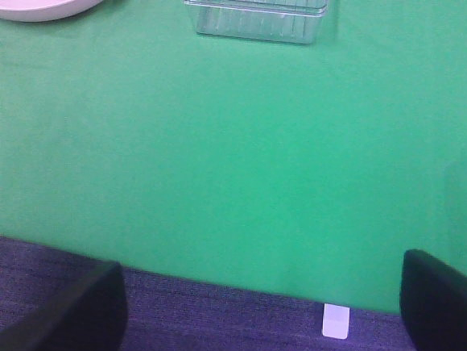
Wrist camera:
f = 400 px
> I'm aiming for the plate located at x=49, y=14: left or right from here?
left
> I want to know how far the plate is from the camera.
approx. 39.1 centimeters
> in gripper-cam coordinates, is the plate an up move or a down move?
up
